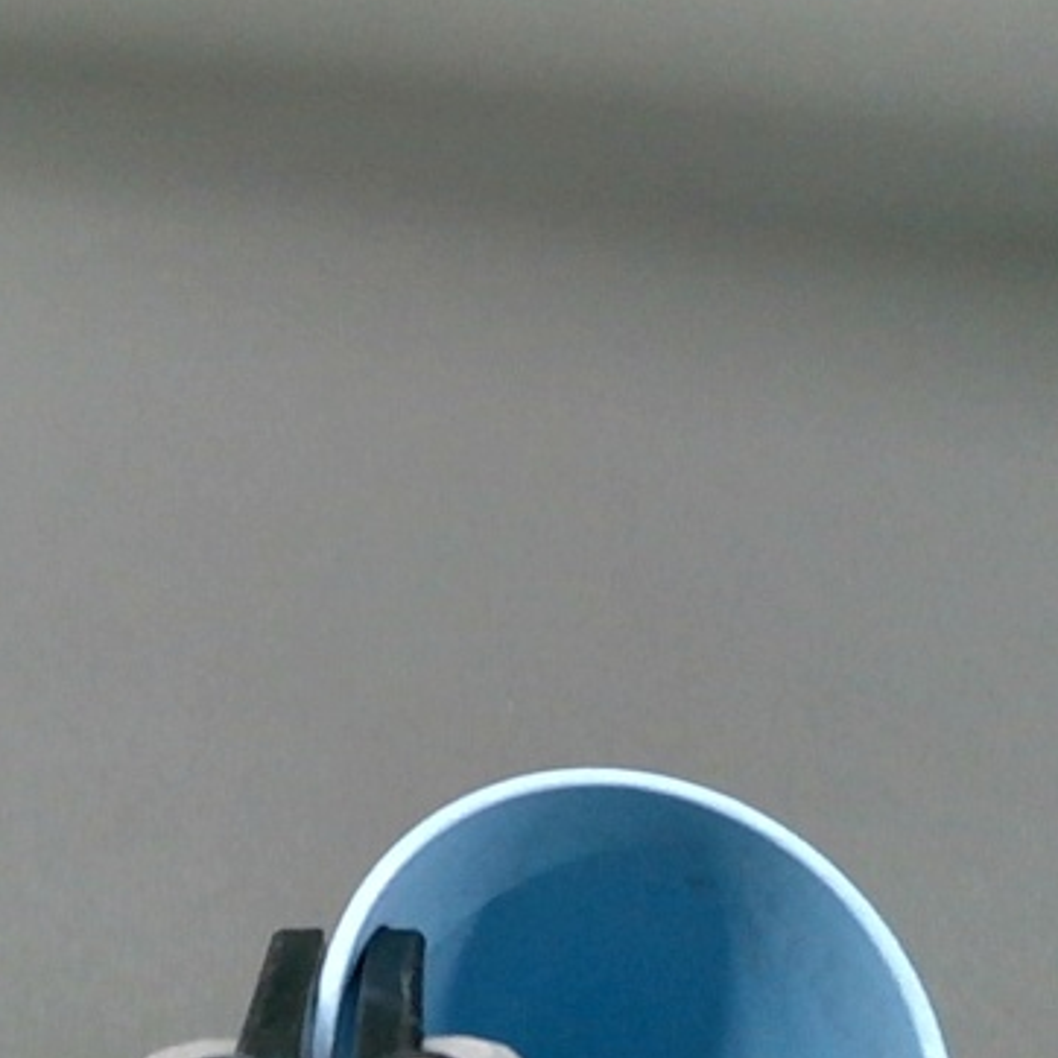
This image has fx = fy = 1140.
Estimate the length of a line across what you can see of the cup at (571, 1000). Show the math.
True size ~ 7.6 cm
Edge pixels: (322, 993), (932, 1011)
Size in pixels = sqrt((932 - 322)**2 + (1011 - 993)**2) = 610 px
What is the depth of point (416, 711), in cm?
31.2
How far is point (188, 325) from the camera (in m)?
0.399
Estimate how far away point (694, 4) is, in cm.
50.4
